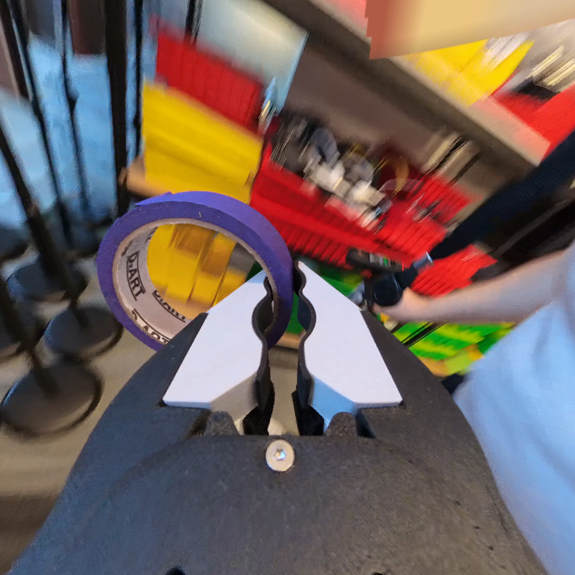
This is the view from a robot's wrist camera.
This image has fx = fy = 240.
- If I'm looking through this camera, how far away is the surface at <61, 116>? Tell me briefly.
- Approximately 157.3 centimeters.
- What's the straight distance from the surface at <262, 304> over to the surface at <61, 116>? Tell me briefly.
- Approximately 235.8 centimeters.
- how far away is the surface at <222, 337> from the camera in this shot
Tell me briefly.
- I'd say 8.4 centimeters.
- Tell me: the surface at <376, 440> or the surface at <255, 355>, which is nearer the camera? Tell me briefly.
- Going with the surface at <376, 440>.
- Find the distance between the surface at <222, 337> and the surface at <255, 355>. Tell me briefly.
- Roughly 1.5 centimeters.
- How far does the camera sit from the surface at <262, 304>? Tell me briefly.
- Around 10.1 centimeters.
- Estimate the distance from the camera to the surface at <332, 414>. Tell me briefly.
- It's about 6.9 centimeters away.
